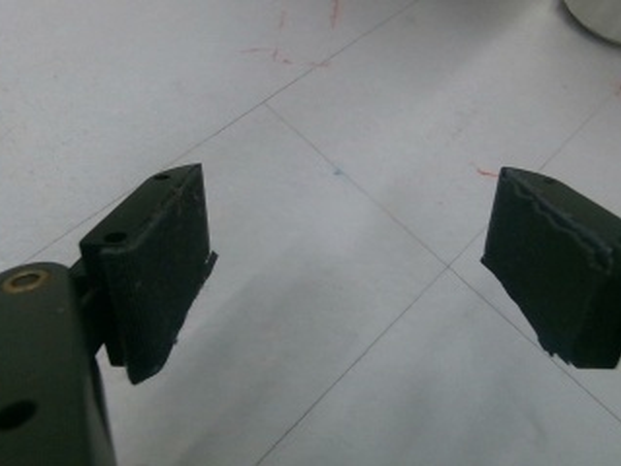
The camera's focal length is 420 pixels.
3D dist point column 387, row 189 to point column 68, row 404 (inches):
5
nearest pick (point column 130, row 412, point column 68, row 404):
point column 68, row 404
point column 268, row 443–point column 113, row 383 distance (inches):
2
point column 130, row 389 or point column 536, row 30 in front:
point column 130, row 389
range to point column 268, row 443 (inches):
4
